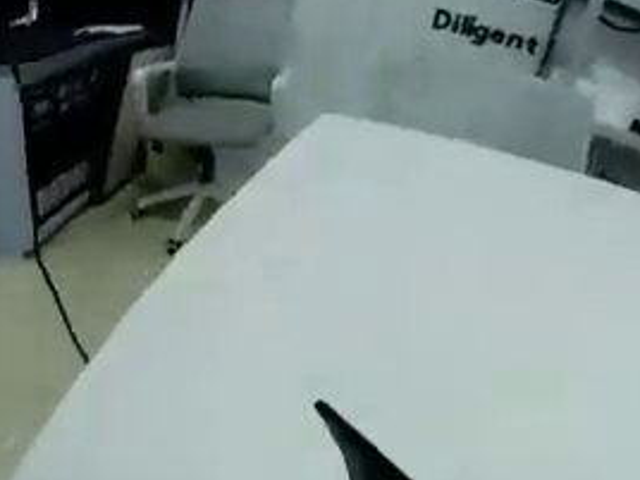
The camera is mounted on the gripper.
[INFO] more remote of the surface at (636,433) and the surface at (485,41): the surface at (485,41)
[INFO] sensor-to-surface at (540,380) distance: 347 mm
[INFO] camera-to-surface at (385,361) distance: 355 mm
